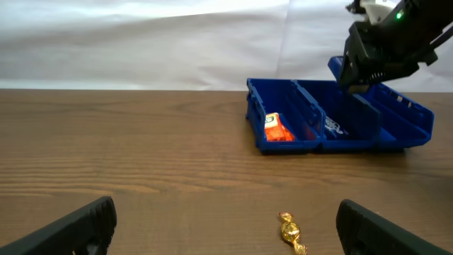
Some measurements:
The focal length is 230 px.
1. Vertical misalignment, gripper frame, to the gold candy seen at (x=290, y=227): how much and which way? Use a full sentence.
For the arm to point straight at the gold candy seen at (x=290, y=227), its up/down shift in the gripper's own frame is 146 millimetres down.
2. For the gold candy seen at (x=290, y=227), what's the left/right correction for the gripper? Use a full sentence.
To line the gripper up with the gold candy seen at (x=290, y=227), it needs to move 72 millimetres to the right.
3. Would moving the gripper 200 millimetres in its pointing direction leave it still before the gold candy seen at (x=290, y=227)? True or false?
False.
